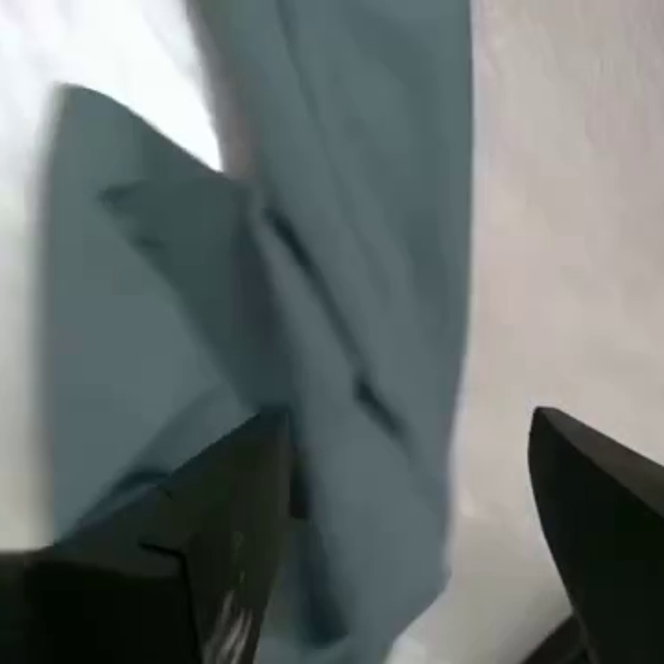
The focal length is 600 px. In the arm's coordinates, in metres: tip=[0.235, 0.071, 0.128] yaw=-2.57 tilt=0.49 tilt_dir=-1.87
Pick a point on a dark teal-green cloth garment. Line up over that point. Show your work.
Dark teal-green cloth garment: pixel (308, 257)
Going straight down, the gripper lands at: (255, 368)
Gap right in the picture ≈ 0.019 m
Gap up in the picture ≈ 0.041 m
Picture right, in the arm's axes = (cos(yaw), sin(yaw)) = (cos(-2.57), sin(-2.57)) = (-0.841, -0.541)
Picture up, in the arm's axes = (-sin(yaw), cos(yaw)) = (0.541, -0.841)
Move = gap right · picture right + gap up · picture up = 0.019 · (-0.841, -0.541) + 0.041 · (0.541, -0.841) = (0.006, -0.045) m
Target = tip + move = (0.235, 0.071) + (0.006, -0.045) = (0.241, 0.026) m
Distance to move = √(0.006² + (-0.045)²) = 0.045 m
Already lined up (within 0.02 m)? 0.045 ≥ 0.02, so no
